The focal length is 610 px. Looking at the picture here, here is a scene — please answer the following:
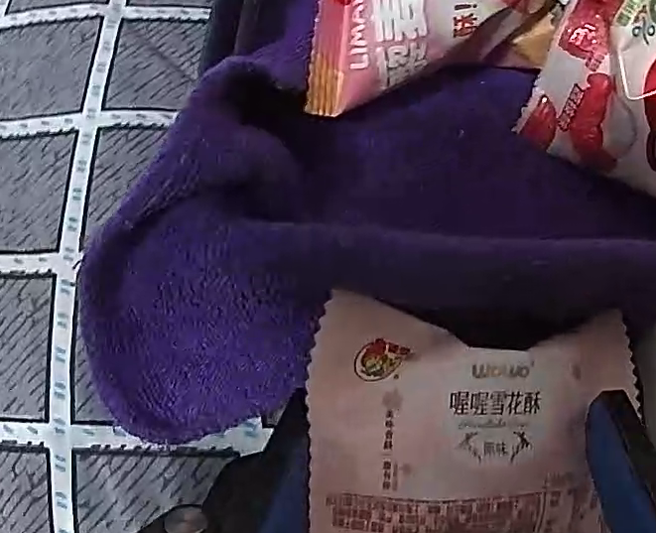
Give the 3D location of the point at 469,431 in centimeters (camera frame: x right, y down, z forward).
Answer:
(2.5, 3.1, 10.7)

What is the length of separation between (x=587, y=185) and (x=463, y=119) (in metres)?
0.036

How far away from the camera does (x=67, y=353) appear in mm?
127

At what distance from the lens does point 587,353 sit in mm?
111

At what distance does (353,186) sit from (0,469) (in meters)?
0.105

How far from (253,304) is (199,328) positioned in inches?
0.44

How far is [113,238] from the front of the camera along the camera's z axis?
99 mm

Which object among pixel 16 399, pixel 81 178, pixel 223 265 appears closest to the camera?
pixel 223 265

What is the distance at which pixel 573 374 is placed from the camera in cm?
10.9

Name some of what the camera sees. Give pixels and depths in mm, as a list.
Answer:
- pink packet (459,443): 107 mm

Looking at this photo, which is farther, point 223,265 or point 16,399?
point 16,399

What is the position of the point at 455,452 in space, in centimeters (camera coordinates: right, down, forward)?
(2.2, 3.4, 10.7)

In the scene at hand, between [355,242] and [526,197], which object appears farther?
[526,197]

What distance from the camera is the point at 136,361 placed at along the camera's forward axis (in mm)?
111

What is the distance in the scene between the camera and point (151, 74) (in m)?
0.156

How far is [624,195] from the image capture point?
14.2 centimetres

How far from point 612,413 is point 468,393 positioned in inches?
1.04

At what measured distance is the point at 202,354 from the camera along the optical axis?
0.358ft
